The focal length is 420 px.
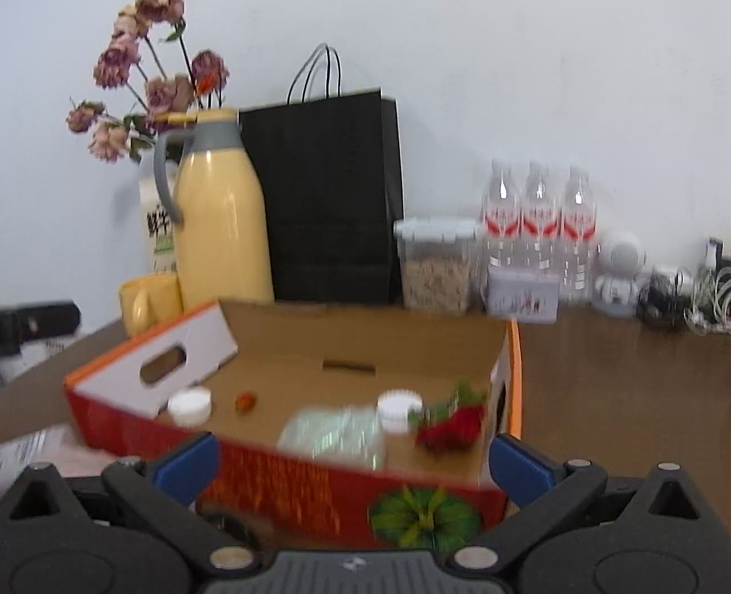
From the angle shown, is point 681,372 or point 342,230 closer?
point 681,372

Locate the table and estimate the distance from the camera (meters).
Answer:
[630,376], 0.392 meters

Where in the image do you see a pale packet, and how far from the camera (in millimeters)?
(34,452), 220 millimeters

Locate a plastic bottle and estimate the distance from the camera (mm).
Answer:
(336,432), 239 mm

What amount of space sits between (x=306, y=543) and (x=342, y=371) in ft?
0.752

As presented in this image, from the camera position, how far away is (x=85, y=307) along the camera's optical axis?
3.320ft

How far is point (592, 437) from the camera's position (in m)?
0.301

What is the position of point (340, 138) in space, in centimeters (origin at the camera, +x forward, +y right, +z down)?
(58.9, -3.6, -23.7)

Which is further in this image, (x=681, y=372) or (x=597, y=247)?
(x=597, y=247)

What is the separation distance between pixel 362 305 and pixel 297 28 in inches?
20.93

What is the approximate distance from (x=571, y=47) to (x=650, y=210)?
303 mm

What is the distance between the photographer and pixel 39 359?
1.172m

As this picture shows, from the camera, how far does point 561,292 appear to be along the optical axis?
618mm

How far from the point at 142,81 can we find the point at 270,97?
354mm

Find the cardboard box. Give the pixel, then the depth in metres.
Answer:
(300, 471), 0.198 metres

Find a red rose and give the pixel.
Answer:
(453,427)

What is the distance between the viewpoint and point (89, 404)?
25.5 cm

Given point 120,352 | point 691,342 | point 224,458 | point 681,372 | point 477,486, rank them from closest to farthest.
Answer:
point 477,486, point 224,458, point 120,352, point 681,372, point 691,342

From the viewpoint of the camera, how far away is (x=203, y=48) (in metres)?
0.706

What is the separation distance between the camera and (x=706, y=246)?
1.802ft

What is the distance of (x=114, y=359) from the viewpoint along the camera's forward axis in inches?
12.67

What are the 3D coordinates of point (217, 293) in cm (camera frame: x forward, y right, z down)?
(55.5, -20.5, -0.7)
